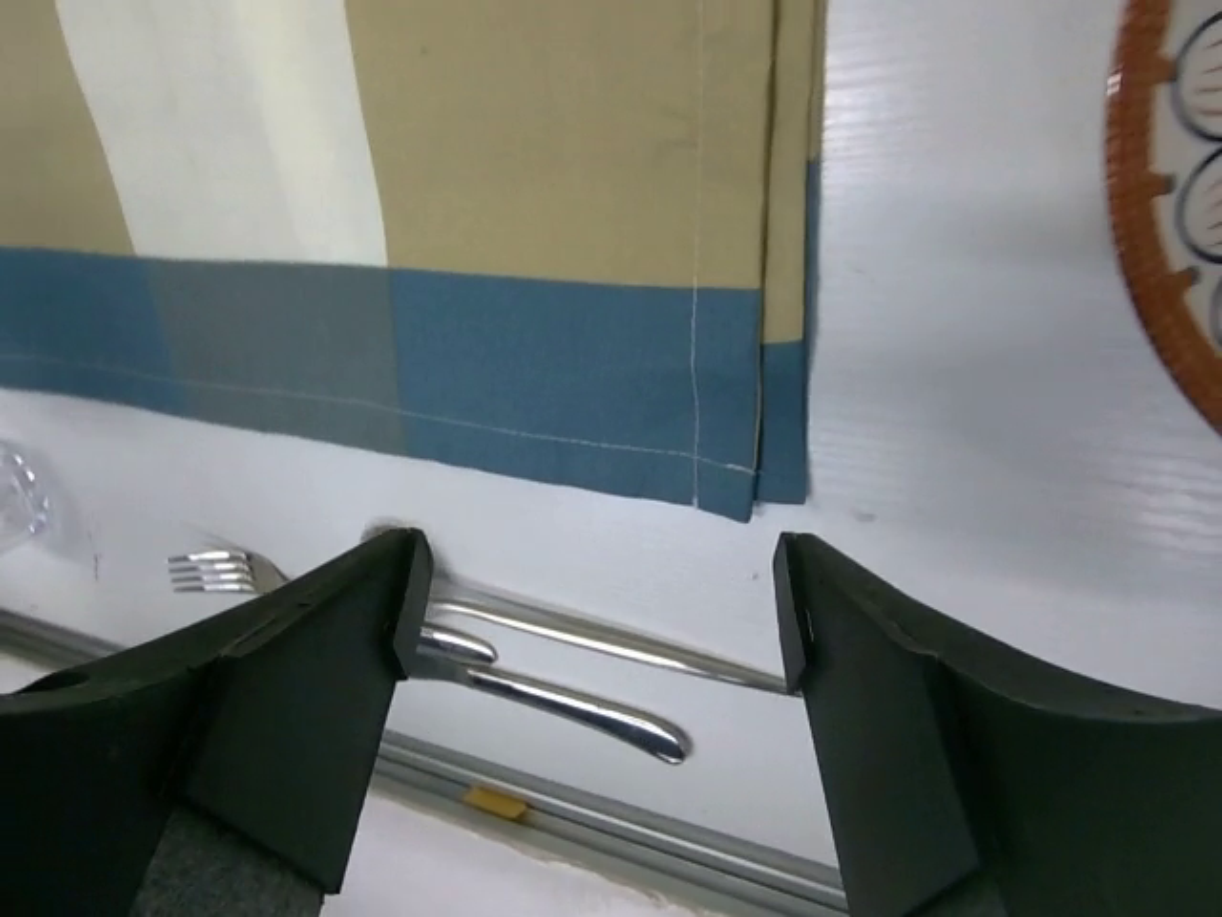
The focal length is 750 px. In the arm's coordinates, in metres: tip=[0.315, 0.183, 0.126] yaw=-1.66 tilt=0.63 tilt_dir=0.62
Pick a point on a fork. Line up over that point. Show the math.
Fork: at (455, 658)
Spot straight below the gripper: (758, 393)
Offset right in the image ≈ -0.137 m
Offset up in the image ≈ -0.152 m
Image right, in the arm's axes = (cos(yaw), sin(yaw)) = (cos(-1.66), sin(-1.66)) = (-0.089, -0.996)
Image up, in the arm's axes = (-sin(yaw), cos(yaw)) = (0.996, -0.089)
Move = offset right · image right + offset up · image up = -0.137 · (-0.089, -0.996) + (-0.152) · (0.996, -0.089) = (-0.139, 0.150) m
New position = tip + move = (0.315, 0.183) + (-0.139, 0.150) = (0.176, 0.333) m
Length of the move = √((-0.139)² + 0.150²) = 0.205 m
Lined up to begin with (within 0.02 m)? 0.205 ≥ 0.02, so no
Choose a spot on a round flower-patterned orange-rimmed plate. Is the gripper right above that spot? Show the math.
Round flower-patterned orange-rimmed plate: at (1165, 42)
Spot straight below the gripper: (758, 393)
Offset right in the image ≈ 0.086 m
Offset up in the image ≈ 0.094 m
Image right, in the arm's axes = (cos(yaw), sin(yaw)) = (cos(-1.66), sin(-1.66)) = (-0.089, -0.996)
Image up, in the arm's axes = (-sin(yaw), cos(yaw)) = (0.996, -0.089)
Move = offset right · image right + offset up · image up = 0.086 · (-0.089, -0.996) + 0.094 · (0.996, -0.089) = (0.086, -0.094) m
New position = tip + move = (0.315, 0.183) + (0.086, -0.094) = (0.401, 0.089) m
Length of the move = √(0.086² + (-0.094)²) = 0.127 m
Lined up (within 0.02 m)? 0.127 ≥ 0.02, so no
